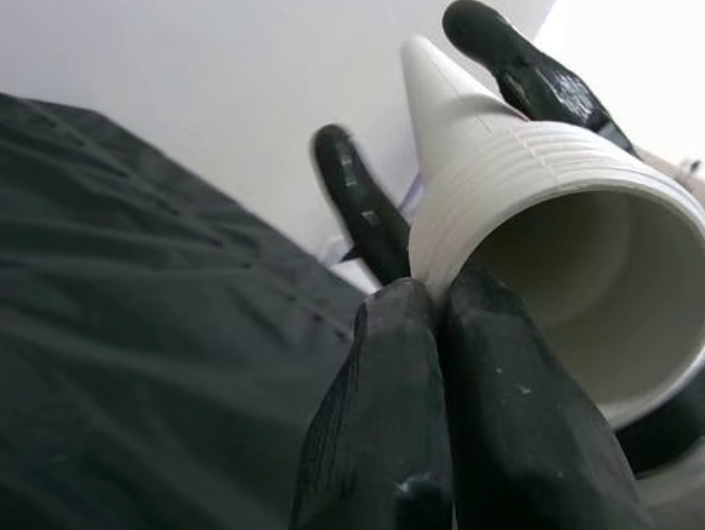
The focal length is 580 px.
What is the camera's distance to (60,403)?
0.817 feet

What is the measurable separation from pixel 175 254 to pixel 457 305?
40.3 centimetres

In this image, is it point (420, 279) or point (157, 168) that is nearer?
point (420, 279)

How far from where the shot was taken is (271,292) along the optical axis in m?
0.474

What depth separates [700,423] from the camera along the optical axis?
0.531 feet

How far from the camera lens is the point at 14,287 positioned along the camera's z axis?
1.016ft

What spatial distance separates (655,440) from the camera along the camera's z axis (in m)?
0.162

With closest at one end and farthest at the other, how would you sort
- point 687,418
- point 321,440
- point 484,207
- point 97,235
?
point 321,440, point 484,207, point 687,418, point 97,235

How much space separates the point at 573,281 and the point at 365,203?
3.02 inches

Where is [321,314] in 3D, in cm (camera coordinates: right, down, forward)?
(-2.4, 4.2, 48.7)

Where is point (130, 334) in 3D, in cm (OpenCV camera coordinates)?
(-12.1, 3.8, 32.3)

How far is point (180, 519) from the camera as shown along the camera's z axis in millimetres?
226

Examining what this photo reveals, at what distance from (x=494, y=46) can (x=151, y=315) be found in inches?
10.31

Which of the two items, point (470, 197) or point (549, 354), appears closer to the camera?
point (549, 354)

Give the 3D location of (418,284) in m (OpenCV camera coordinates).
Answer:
(0.011, 0.003, 0.091)

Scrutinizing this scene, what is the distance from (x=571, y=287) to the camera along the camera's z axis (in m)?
0.141

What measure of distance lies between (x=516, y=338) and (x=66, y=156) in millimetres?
540

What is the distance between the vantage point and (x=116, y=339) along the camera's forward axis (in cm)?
31.0

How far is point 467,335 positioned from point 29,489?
198 millimetres

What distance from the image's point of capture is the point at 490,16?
17.5 cm

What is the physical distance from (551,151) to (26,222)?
0.380 m

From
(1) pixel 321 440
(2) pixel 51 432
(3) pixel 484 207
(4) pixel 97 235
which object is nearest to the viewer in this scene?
(1) pixel 321 440

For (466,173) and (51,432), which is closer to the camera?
(466,173)
